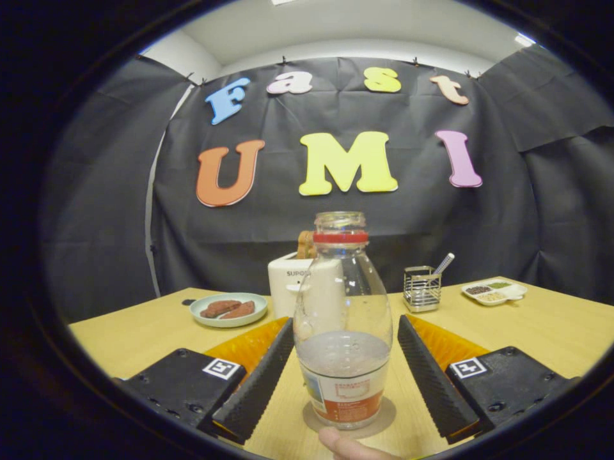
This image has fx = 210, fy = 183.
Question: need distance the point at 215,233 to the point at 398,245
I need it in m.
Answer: Straight line: 0.662 m.

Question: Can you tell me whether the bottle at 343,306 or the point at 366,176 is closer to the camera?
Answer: The bottle at 343,306, by the look of it.

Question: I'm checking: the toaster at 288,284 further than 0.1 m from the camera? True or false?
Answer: true

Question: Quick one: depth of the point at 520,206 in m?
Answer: It's roughly 0.536 m from the lens.

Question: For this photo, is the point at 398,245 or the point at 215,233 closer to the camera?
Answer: The point at 398,245 is nearer the lens.

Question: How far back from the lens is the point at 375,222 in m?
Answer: Looks like 0.649 m.

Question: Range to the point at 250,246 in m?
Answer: Roughly 0.729 m.

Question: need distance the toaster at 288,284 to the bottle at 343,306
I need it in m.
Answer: I get 0.231 m.

